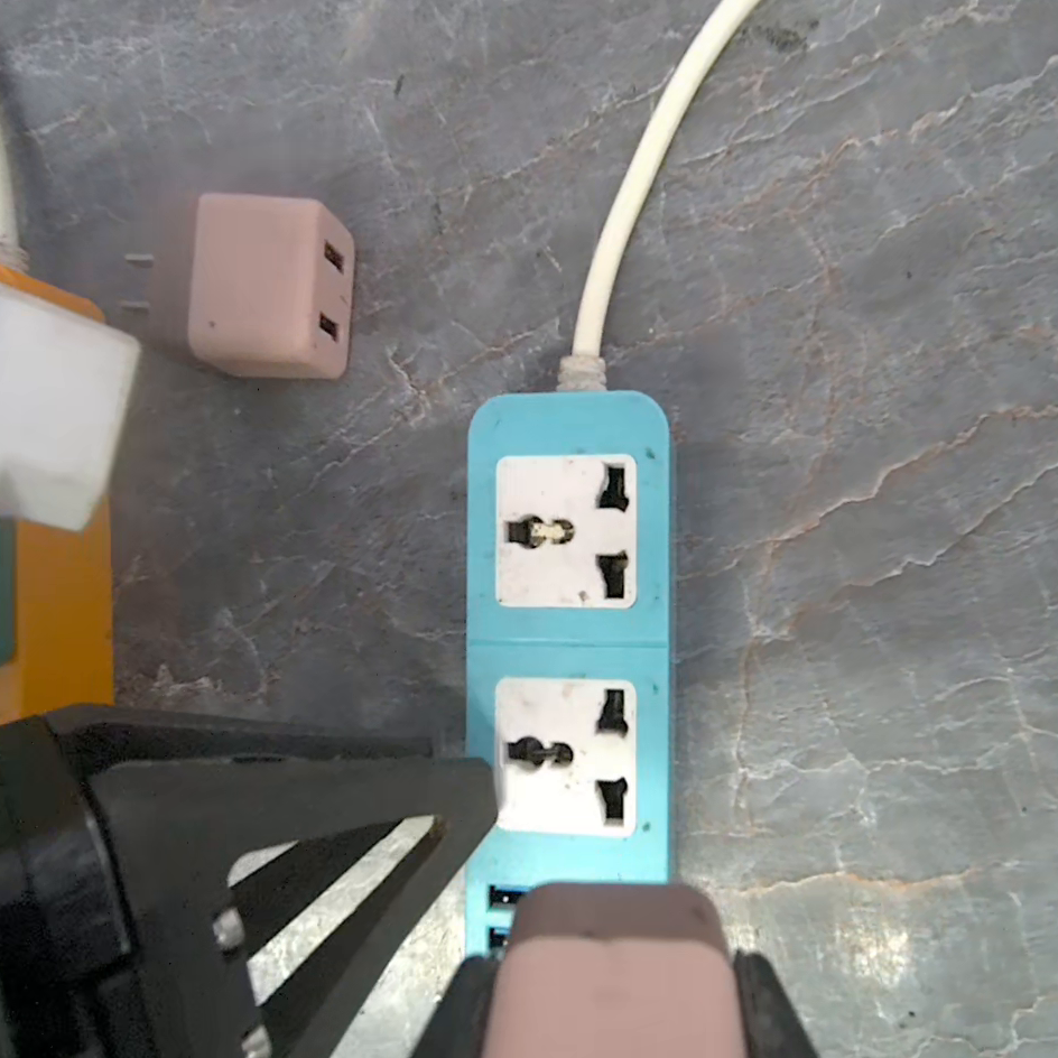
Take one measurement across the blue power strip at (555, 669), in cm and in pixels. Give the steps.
Physical span ≈ 4.9 cm
Edge pixels: (467, 670), (673, 669)
Span in the image = sqrt((673 - 467)^2 + (670 - 669)^2) = 206 px
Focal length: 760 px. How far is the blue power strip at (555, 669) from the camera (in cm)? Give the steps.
Depth = focal length * physical span / span in the image = 760 * 4.9 / 206 = 18.1 cm
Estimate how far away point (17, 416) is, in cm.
10.8
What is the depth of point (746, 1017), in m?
0.081
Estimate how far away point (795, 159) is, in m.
0.203
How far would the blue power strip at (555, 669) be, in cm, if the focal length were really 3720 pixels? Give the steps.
Depth = focal length * physical span / span in the image = 3720 * 4.9 / 206 = 88.5 cm
